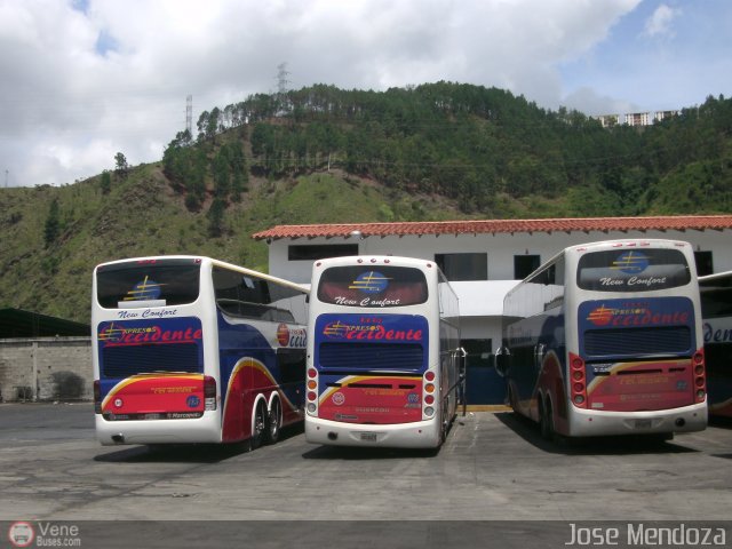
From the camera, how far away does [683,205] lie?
233ft

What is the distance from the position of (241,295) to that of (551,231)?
1919cm

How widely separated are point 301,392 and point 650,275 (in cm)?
959

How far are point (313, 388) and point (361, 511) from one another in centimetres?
513

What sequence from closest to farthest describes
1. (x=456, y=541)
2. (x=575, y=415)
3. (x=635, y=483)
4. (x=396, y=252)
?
1. (x=456, y=541)
2. (x=635, y=483)
3. (x=575, y=415)
4. (x=396, y=252)

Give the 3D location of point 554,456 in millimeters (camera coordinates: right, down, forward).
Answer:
(3220, 3122, 13922)

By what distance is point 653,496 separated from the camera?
31.1 ft

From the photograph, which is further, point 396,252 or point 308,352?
point 396,252

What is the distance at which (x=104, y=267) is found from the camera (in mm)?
14188

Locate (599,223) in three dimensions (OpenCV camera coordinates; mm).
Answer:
(9399, -2045, 32688)

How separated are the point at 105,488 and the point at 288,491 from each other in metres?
2.55

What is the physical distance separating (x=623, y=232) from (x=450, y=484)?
2321 cm

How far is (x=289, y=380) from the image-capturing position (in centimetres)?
1888

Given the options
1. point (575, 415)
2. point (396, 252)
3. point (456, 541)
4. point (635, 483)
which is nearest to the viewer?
point (456, 541)

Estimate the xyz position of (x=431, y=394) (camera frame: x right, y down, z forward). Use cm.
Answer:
(110, 201, 1366)

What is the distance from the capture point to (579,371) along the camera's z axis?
45.0 feet

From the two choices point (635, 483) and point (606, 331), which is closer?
point (635, 483)

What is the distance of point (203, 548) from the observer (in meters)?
7.30

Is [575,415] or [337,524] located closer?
[337,524]

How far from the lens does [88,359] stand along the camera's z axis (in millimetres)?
34312

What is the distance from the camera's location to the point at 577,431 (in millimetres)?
13625

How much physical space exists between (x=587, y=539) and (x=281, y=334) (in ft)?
38.6

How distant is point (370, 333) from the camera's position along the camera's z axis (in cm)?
1379
